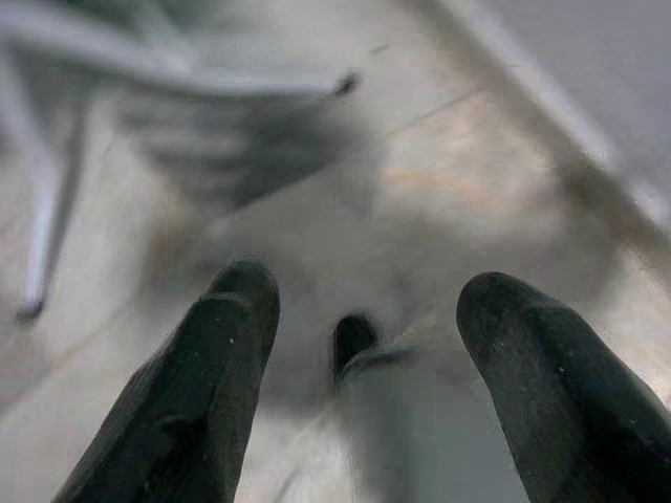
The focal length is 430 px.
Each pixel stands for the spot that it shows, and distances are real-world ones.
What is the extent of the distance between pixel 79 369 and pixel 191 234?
265 millimetres

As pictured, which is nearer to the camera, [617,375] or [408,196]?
[617,375]

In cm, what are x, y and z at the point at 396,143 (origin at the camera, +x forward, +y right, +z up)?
(65.6, 8.3, 16.7)

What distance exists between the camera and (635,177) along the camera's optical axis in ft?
1.86

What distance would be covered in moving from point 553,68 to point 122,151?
638 mm

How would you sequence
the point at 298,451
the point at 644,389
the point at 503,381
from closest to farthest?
1. the point at 644,389
2. the point at 503,381
3. the point at 298,451

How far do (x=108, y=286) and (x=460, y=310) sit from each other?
66.8 centimetres

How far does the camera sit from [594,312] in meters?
0.64

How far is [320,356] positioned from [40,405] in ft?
1.42

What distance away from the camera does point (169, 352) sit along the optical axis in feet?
0.21

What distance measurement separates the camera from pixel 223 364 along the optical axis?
6.1 centimetres

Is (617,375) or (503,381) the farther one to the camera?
(503,381)

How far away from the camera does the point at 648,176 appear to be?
550mm

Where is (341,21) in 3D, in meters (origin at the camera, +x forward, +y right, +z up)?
(0.726, -0.002, 0.394)

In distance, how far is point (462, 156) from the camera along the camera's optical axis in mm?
639

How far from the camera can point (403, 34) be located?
2.276ft

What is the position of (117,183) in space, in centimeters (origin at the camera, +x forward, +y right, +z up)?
(66.4, -35.2, 10.6)

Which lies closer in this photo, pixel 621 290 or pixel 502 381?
pixel 502 381

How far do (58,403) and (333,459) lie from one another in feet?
1.39

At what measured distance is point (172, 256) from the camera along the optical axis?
0.65 meters

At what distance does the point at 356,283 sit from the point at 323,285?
50mm

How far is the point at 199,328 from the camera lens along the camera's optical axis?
6.7 centimetres

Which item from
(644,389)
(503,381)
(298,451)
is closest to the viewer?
(644,389)
